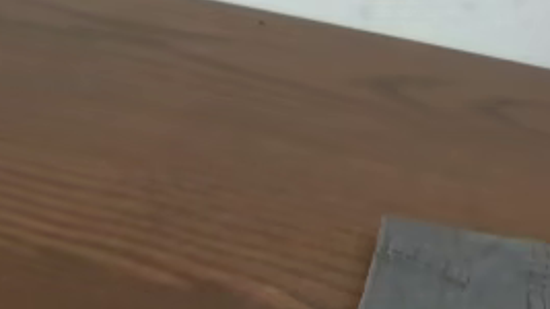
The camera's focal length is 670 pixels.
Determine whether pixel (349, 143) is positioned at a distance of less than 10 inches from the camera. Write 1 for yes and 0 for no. 0
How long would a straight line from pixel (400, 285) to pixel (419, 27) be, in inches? It comes to 12.2 inches.
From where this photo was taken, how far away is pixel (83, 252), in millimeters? 347 millimeters from the camera.
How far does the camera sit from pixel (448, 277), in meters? 0.350 meters.
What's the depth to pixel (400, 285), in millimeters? 342 millimeters from the camera.
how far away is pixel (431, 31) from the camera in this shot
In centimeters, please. Roughly 58.4 centimeters from the viewpoint.
